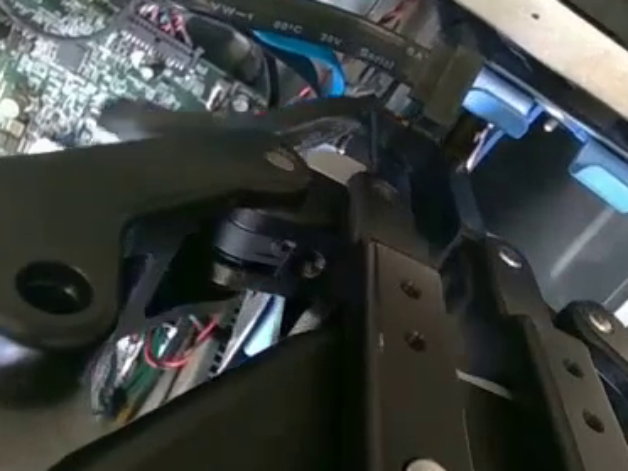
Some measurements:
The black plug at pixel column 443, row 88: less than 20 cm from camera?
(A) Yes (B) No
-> A
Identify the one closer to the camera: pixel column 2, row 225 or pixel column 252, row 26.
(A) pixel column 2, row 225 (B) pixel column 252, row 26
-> A
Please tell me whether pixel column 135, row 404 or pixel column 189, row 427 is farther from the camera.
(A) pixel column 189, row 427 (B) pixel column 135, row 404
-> B
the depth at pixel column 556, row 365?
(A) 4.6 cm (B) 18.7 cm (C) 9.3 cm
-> C
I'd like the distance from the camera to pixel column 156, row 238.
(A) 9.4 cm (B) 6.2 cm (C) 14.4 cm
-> A
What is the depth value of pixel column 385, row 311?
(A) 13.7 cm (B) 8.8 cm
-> B
